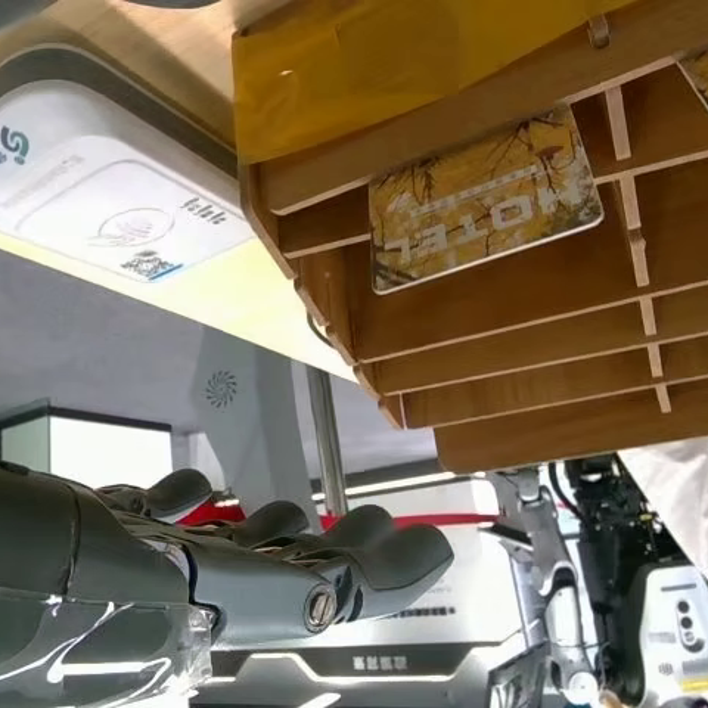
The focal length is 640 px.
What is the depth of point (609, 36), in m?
0.15
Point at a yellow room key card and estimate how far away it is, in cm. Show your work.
Location: (487, 199)
Endpoints: (372, 234), (588, 163)
Size in the image = √((588 − 372)² + (234 − 163)²) = 227 px
Actual size ≈ 5.2 cm
Distance from the camera = focal length × actual size ÷ size in the image = 640 × 5.2 ÷ 227 = 14.7 cm
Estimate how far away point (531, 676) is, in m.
5.08
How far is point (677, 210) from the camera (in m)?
0.20
